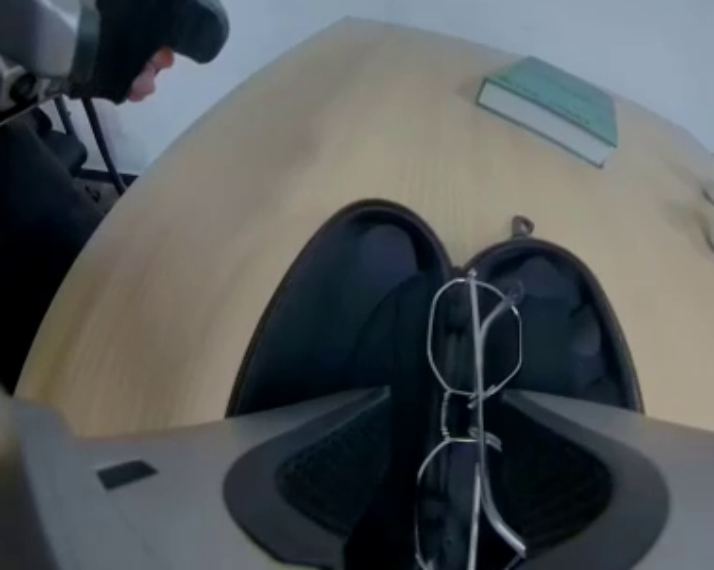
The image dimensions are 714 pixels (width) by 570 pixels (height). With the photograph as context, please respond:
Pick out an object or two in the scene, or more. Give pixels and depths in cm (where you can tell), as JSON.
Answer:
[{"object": "light wooden counter", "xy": [218, 168], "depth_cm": 20.6}, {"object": "thin metal-framed glasses", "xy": [475, 425]}, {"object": "black oval glasses case", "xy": [323, 314]}, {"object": "teal hardcover book", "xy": [550, 112], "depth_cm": 22.7}]

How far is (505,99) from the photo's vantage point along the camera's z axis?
0.250m

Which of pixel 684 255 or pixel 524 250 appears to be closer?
pixel 524 250

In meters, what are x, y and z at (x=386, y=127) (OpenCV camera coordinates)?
(0.021, -0.144, 0.238)

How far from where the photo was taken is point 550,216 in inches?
7.27

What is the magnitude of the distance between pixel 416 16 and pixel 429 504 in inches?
32.82

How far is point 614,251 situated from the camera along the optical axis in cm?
16.6

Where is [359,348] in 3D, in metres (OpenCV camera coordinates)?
(0.001, 0.028, 0.127)

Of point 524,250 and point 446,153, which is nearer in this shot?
point 524,250

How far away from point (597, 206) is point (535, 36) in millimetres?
610

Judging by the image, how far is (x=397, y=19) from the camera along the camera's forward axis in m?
0.517

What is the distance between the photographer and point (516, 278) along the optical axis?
0.136 meters

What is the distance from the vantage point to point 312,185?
7.73 inches

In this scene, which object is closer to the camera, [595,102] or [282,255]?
[282,255]

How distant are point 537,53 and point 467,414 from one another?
81.1 centimetres

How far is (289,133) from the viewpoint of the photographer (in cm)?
23.0

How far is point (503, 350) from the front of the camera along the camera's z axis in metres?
0.122

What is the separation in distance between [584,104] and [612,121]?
4.5 cm
